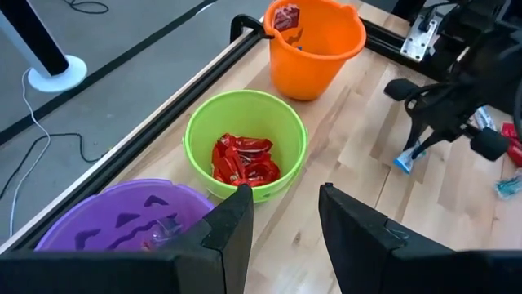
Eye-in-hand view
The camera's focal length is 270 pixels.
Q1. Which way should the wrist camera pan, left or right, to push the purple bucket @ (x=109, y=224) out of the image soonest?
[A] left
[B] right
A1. B

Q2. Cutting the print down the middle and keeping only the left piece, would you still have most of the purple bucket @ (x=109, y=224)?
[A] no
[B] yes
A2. B

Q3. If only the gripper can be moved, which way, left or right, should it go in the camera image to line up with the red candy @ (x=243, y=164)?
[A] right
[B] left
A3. B

